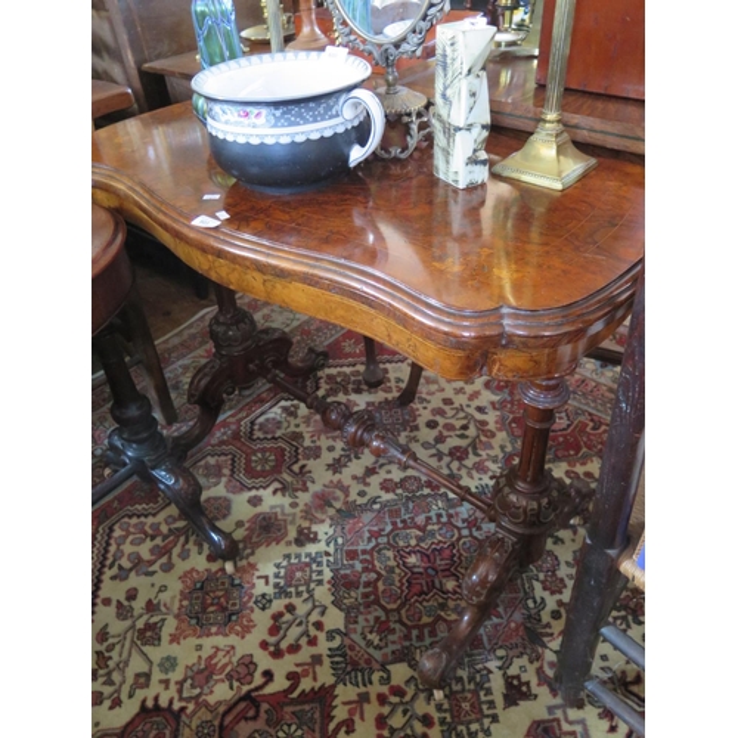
Check whether the width of the ceramic chamber pot at (290, 117) is under 20 cm.
=> No
How far from the camera would you say the ceramic chamber pot at (290, 117) is in centimetres? Reply in plain English.
=> About 124 cm.
